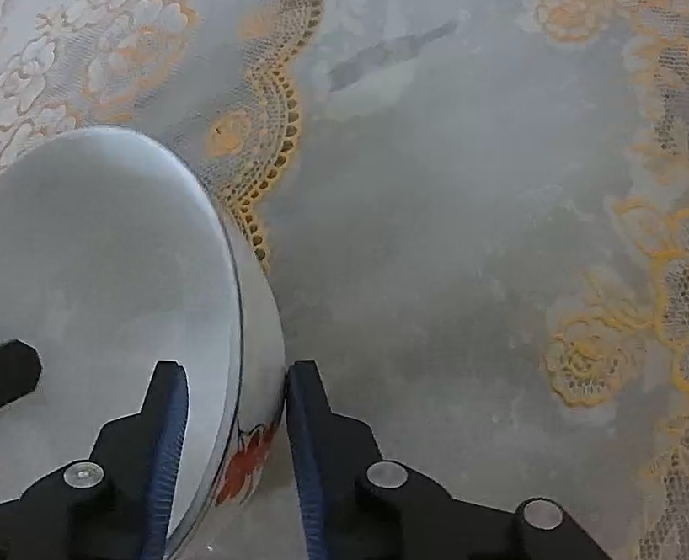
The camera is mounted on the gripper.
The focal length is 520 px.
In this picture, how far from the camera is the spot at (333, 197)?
Roughly 16.9 cm from the viewpoint.
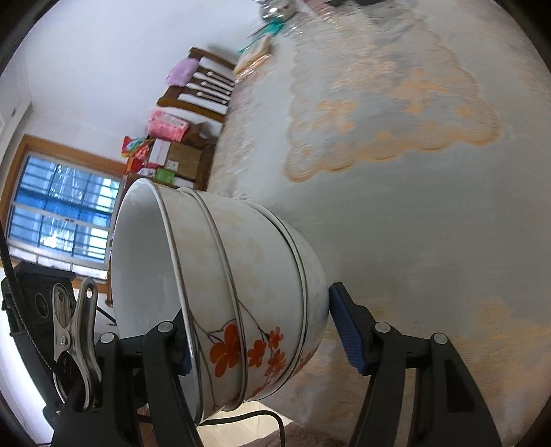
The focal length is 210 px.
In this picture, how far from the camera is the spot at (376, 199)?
Roughly 19.6 cm from the viewpoint.
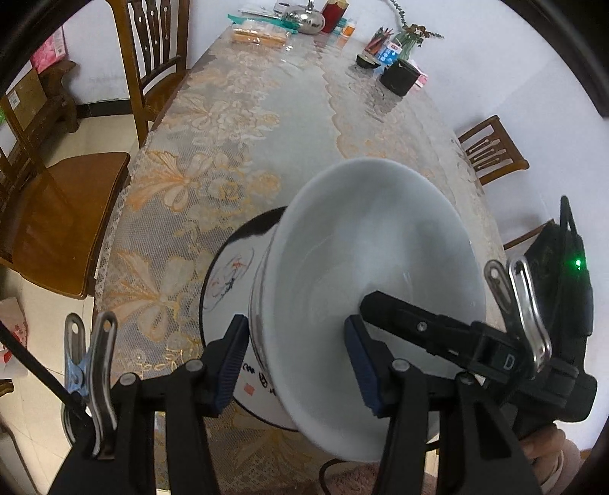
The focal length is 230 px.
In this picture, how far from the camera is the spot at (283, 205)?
Roughly 24.4 cm from the viewpoint.
